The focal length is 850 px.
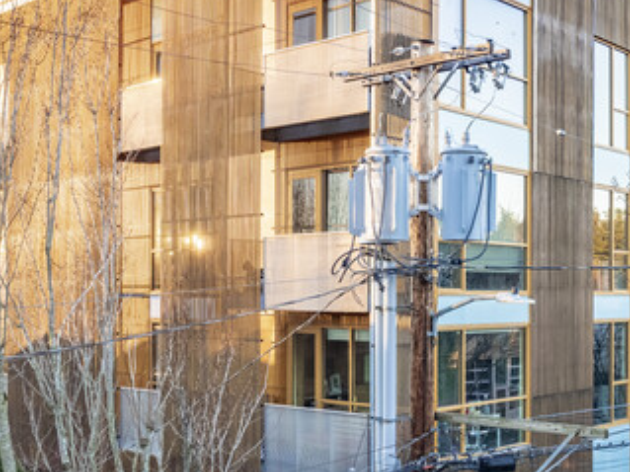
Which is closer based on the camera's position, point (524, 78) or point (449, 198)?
point (449, 198)

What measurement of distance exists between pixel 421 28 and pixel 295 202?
14.0 feet

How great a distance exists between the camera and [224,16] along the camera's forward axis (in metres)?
14.5

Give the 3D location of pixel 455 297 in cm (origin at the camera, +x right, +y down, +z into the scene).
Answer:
(223, 97, 1344)

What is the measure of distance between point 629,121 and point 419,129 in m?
11.0

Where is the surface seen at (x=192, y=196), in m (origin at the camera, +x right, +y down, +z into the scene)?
(-2.12, -0.68, 14.88)

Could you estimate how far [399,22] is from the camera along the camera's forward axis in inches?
500

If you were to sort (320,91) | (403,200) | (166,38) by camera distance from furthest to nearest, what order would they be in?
1. (166,38)
2. (320,91)
3. (403,200)

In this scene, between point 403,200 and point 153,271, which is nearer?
point 403,200

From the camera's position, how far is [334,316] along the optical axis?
48.5 feet

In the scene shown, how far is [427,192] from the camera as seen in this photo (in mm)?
8356

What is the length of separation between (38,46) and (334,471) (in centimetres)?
734

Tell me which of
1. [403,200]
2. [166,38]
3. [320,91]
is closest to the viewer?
[403,200]

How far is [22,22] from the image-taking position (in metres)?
8.73

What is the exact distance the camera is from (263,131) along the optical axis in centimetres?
1475

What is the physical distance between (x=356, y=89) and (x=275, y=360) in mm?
5222

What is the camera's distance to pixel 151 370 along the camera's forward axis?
15.2m

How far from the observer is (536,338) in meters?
14.8

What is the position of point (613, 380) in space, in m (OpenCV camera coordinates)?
(6.02, 2.91, 16.96)

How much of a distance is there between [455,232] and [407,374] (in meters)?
5.02

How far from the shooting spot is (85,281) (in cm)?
1134

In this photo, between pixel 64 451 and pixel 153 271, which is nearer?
pixel 64 451

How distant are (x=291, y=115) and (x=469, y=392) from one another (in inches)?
208
